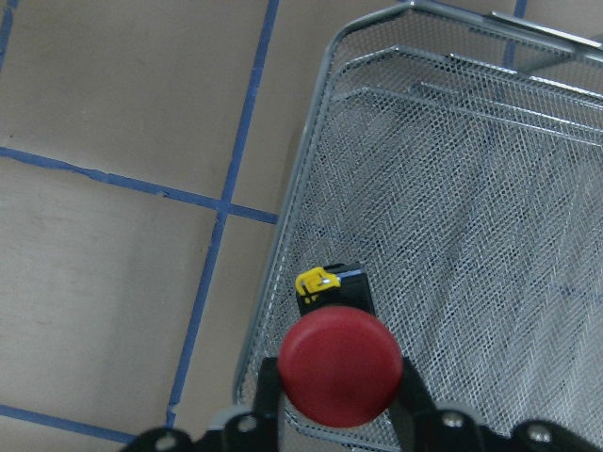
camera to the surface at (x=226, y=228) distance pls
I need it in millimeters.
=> 419 millimeters
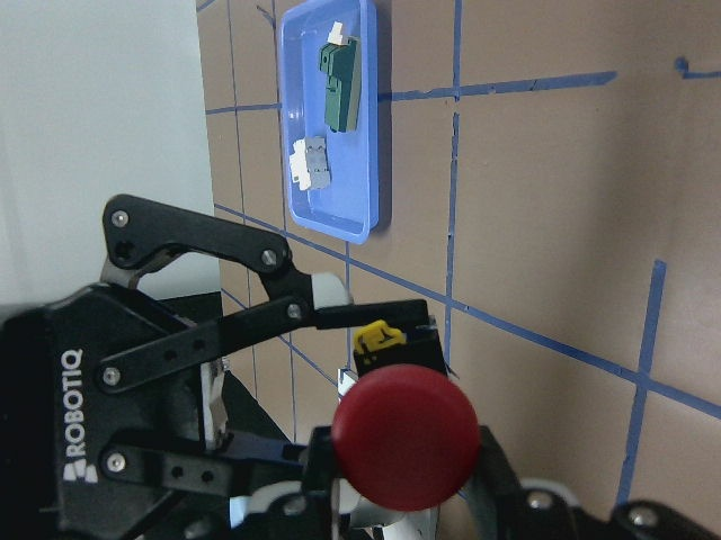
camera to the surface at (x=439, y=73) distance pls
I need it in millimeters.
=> 573 millimeters
